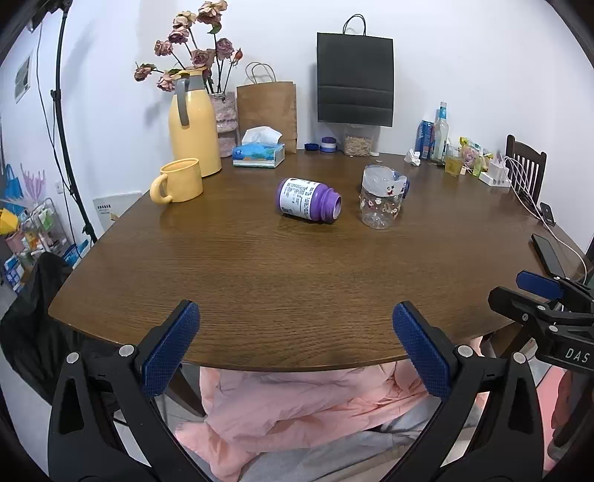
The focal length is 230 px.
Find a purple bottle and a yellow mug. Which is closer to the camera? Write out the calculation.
Purple bottle: pixel (302, 198), depth ≈ 35.0 cm
Yellow mug: pixel (182, 174), depth ≈ 43.0 cm
Comparison: 35.0 < 43.0
Answer: purple bottle
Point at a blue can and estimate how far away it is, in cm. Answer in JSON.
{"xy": [426, 128], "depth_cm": 72.7}
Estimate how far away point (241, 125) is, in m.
0.737
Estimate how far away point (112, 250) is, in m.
0.315
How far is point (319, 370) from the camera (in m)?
0.186
